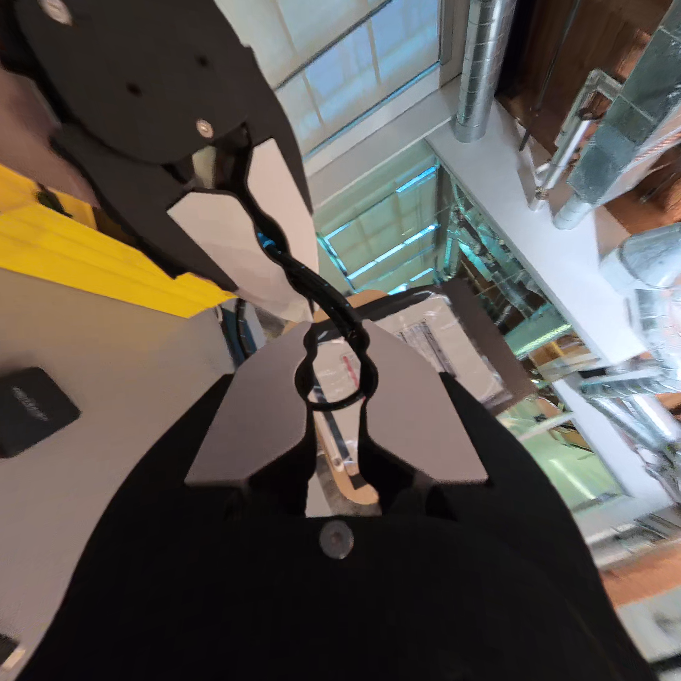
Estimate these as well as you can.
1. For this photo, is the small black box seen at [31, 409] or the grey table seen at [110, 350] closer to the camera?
the small black box
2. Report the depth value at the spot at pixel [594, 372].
296.6 centimeters
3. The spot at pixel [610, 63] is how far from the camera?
219.8 centimeters
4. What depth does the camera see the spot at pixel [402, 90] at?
295.6 centimeters
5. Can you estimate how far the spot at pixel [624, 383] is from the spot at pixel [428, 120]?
316.8 centimeters
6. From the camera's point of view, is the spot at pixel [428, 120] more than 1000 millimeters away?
yes
